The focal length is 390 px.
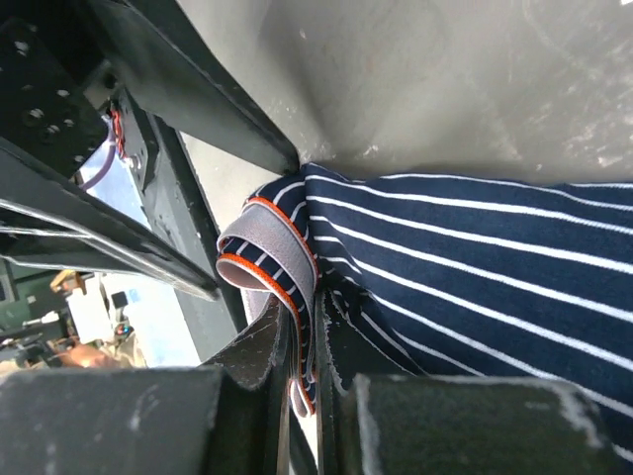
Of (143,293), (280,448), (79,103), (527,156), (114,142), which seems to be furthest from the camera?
(143,293)

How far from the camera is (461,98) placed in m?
0.090

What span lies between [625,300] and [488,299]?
26mm

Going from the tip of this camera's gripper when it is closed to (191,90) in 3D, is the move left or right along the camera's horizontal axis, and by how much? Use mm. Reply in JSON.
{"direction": "left", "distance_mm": 36}

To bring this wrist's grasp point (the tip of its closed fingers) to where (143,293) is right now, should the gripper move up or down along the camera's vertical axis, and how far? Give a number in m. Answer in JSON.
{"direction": "down", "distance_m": 0.051}

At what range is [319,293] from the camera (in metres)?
0.130

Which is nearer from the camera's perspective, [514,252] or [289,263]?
[514,252]

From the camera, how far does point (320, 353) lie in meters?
0.085

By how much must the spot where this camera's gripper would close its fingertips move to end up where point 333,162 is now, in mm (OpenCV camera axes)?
(10, -47, -15)

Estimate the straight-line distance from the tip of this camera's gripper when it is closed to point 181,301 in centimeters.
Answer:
23.9

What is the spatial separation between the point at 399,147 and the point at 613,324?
2.57 inches

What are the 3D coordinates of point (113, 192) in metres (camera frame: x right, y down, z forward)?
(-0.278, -0.066, 0.527)

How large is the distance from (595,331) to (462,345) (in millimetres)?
29

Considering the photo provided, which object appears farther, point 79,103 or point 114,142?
point 114,142

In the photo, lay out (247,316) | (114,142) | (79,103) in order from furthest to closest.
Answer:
1. (114,142)
2. (247,316)
3. (79,103)

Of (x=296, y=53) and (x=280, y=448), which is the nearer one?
(x=280, y=448)

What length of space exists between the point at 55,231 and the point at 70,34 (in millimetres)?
70

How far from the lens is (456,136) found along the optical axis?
0.093 metres

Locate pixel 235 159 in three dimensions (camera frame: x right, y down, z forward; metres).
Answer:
(-0.041, -0.042, 0.199)

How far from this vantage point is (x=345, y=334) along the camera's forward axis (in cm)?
9.6

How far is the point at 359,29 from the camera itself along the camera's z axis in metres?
0.109

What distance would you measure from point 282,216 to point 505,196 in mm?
64

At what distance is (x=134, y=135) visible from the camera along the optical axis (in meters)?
0.321

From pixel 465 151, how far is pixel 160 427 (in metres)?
0.086

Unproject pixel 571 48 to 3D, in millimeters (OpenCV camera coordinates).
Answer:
(47, -35, 70)

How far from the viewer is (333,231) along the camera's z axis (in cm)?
12.3

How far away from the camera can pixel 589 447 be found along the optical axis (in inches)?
1.23
